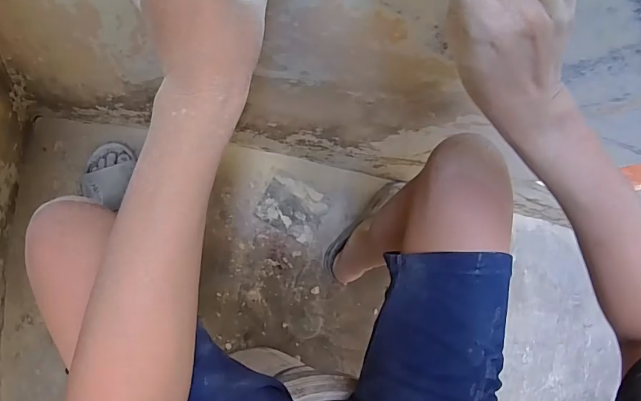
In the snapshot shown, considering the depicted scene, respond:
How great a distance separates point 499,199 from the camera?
446mm

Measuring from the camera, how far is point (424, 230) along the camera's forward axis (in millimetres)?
469

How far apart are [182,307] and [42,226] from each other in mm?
131

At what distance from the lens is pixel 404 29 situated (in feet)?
1.242

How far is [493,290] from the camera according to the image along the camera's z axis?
43.0cm

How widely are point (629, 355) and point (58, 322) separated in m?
0.474

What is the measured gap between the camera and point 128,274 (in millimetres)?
236

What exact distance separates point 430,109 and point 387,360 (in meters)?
0.321

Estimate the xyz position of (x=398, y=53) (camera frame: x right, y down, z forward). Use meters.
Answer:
(0.082, -0.150, 0.427)

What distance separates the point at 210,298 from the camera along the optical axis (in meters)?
0.831

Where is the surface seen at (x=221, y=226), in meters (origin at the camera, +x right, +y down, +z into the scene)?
(-0.195, 0.050, 0.854)

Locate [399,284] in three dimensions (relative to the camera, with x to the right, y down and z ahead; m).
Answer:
(0.091, 0.095, 0.491)

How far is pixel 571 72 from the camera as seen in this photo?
0.388 m

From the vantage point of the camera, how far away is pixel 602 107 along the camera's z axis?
441 mm

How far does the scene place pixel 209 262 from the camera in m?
0.840
